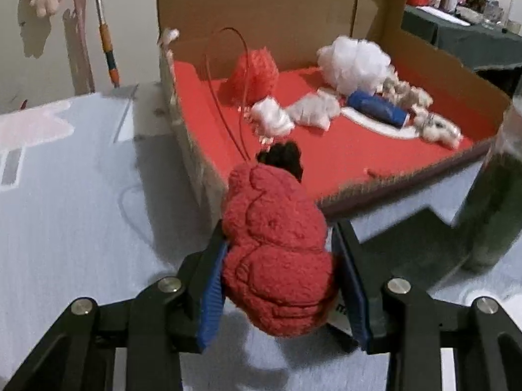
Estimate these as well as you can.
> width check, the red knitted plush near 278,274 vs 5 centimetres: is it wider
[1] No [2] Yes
1
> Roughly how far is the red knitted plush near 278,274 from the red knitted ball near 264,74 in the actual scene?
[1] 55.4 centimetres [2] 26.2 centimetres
2
